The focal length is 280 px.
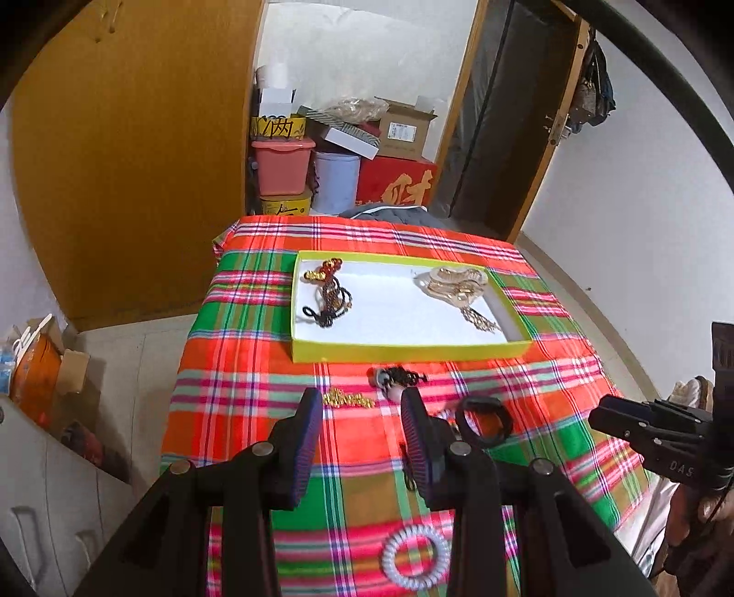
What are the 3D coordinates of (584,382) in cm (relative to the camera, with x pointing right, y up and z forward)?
(32.2, -9.0, 31.3)

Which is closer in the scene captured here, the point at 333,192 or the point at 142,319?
the point at 142,319

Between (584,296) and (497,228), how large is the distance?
0.859 m

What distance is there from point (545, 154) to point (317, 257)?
1.195m

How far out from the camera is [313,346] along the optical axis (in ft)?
0.805

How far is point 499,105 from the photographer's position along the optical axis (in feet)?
4.338

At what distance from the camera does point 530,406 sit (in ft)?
0.887

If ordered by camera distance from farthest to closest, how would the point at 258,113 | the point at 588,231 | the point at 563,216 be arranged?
the point at 563,216
the point at 588,231
the point at 258,113

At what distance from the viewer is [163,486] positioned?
0.176 feet

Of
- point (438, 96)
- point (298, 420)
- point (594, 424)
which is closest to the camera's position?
point (298, 420)

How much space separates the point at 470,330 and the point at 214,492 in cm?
33.1

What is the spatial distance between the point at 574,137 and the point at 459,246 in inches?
71.26

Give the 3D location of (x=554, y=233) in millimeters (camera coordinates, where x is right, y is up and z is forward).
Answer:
(1371, 622, 1619)

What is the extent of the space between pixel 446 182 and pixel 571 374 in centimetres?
176.3

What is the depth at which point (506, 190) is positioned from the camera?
1.781 meters

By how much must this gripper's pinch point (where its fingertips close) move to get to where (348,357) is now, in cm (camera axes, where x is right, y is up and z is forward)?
(-1.4, 0.0, 13.4)

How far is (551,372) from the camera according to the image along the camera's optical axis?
0.312 m

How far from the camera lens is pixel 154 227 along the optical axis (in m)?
0.599

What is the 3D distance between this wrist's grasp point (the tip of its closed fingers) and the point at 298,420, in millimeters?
44

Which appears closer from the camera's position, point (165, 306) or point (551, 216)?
point (165, 306)

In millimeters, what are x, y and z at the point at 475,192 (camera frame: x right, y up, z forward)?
(828, 954, 1835)

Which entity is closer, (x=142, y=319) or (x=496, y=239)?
(x=142, y=319)

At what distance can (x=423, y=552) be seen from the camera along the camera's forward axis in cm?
15.7

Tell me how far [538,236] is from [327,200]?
5.365 feet

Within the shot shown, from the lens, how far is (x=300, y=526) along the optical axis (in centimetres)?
16.1

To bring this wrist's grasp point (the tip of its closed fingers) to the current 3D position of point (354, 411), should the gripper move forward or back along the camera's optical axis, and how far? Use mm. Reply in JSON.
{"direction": "forward", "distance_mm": 108}

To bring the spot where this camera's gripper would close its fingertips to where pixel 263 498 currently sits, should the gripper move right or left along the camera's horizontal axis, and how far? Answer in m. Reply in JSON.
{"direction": "left", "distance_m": 0.026}
